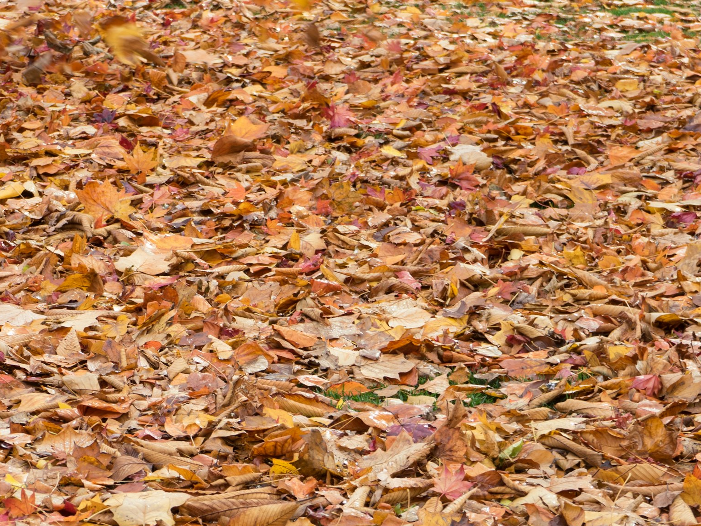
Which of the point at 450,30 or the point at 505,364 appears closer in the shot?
the point at 505,364

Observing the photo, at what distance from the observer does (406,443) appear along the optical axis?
12.9ft

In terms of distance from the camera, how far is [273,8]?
9.29 metres

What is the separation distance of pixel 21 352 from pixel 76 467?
79 cm

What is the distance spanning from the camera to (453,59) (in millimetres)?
8175

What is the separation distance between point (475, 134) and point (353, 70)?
133 centimetres

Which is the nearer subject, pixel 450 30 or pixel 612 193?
pixel 612 193

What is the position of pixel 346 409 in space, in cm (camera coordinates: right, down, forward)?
(-1, 43, 411)

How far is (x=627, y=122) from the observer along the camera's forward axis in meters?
7.15

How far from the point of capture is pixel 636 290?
5.11 m

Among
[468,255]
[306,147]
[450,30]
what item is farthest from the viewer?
[450,30]

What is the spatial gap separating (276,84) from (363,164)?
4.23 feet

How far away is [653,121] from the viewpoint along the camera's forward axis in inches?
282

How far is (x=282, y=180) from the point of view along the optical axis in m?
6.18

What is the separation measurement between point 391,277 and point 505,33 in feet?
13.8

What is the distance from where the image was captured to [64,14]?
8.24 meters

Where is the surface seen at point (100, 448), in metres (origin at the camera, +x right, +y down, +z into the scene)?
(-0.69, 0.51, 3.80)

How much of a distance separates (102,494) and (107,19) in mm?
4787

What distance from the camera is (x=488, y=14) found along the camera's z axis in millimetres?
9642

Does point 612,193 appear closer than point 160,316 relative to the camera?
No

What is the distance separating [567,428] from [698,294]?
4.08 feet

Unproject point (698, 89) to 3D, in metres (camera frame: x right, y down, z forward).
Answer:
(1.87, -0.93, 7.78)

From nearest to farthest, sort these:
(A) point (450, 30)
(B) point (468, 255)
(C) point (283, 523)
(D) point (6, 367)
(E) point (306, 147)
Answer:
(C) point (283, 523) < (D) point (6, 367) < (B) point (468, 255) < (E) point (306, 147) < (A) point (450, 30)
